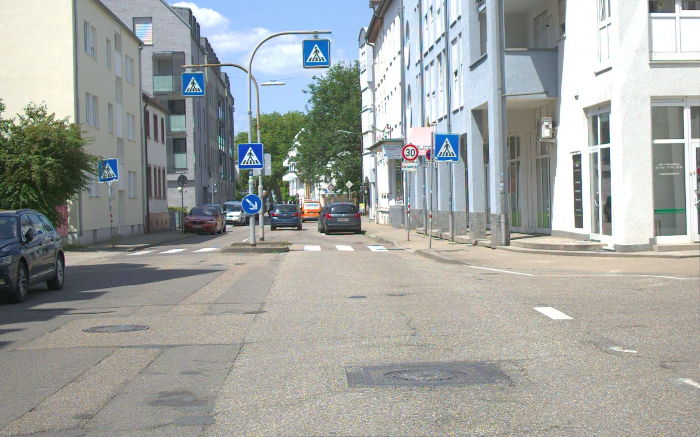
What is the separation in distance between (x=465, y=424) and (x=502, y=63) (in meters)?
25.4

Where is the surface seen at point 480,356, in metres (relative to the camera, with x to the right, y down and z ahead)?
(1.22, 1.30, 11.45)

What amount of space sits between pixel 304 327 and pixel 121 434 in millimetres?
6254

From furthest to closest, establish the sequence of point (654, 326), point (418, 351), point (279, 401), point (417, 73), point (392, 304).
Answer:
point (417, 73) > point (392, 304) > point (654, 326) > point (418, 351) > point (279, 401)

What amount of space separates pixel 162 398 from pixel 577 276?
13661mm

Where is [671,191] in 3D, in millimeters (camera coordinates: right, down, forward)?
(7206, -496, 27787)

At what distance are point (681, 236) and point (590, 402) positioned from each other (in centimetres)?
1882

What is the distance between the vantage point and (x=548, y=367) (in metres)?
10.7

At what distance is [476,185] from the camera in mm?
40670

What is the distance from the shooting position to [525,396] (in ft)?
30.3

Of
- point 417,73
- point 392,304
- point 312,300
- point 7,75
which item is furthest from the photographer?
point 417,73

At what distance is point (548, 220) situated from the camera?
3693cm

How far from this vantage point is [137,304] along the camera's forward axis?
17.8 meters

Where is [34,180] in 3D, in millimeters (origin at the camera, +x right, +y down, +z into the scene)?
(-10256, -1081, 40910)

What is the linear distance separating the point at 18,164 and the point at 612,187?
2139cm

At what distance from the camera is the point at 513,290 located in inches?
731

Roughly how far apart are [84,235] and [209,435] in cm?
3846

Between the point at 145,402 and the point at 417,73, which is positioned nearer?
the point at 145,402

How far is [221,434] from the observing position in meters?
8.13

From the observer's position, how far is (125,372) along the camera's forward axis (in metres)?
11.0

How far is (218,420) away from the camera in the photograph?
345 inches

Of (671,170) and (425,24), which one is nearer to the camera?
(671,170)
